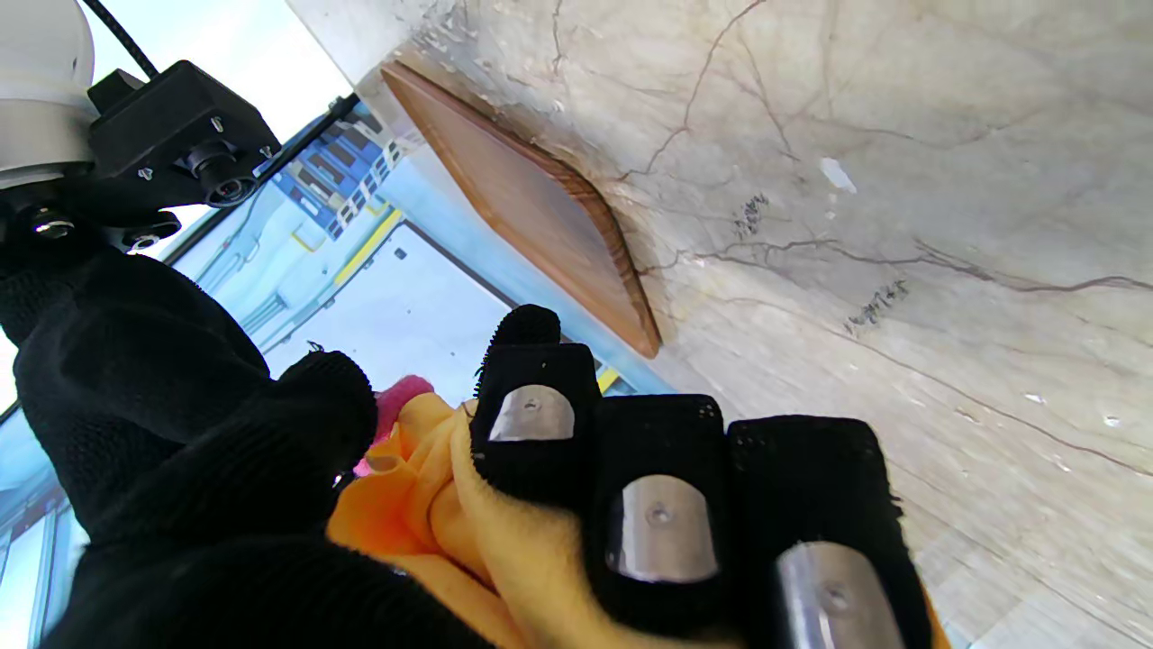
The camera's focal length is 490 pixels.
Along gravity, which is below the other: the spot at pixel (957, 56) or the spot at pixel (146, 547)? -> It's the spot at pixel (957, 56).
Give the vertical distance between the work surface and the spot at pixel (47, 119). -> It's 0.155 m up.
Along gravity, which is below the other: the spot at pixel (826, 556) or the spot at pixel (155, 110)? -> The spot at pixel (826, 556) is lower.
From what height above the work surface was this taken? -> It's 0.101 m up.
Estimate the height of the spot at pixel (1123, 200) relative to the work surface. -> Its height is 0.000 m.
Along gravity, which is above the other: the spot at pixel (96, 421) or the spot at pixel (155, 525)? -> It's the spot at pixel (96, 421).
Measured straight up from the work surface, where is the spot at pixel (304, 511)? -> It's 0.137 m up.
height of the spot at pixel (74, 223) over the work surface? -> Its height is 0.174 m.
